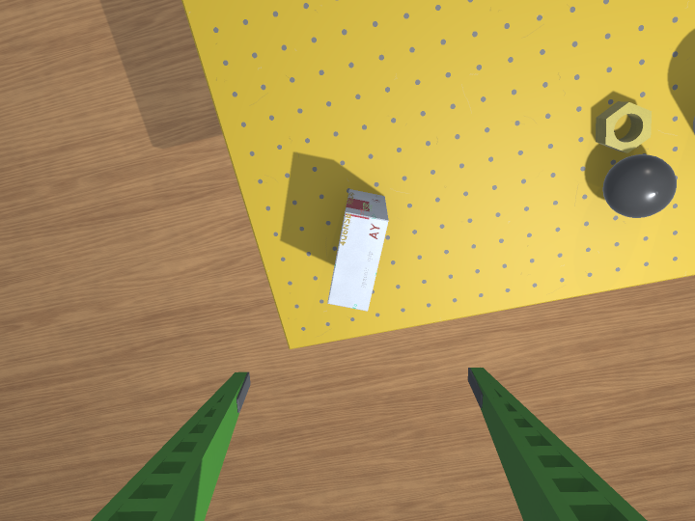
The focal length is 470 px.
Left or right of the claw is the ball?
Right
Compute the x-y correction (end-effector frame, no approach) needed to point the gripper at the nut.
Right: 25.4cm, then up: 7.1cm
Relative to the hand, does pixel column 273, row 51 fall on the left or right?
Left
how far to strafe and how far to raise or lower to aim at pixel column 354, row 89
Left: 0.0cm, then up: 10.7cm
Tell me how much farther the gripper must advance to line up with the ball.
Approx. 27.2cm
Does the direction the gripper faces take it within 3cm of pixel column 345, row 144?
No
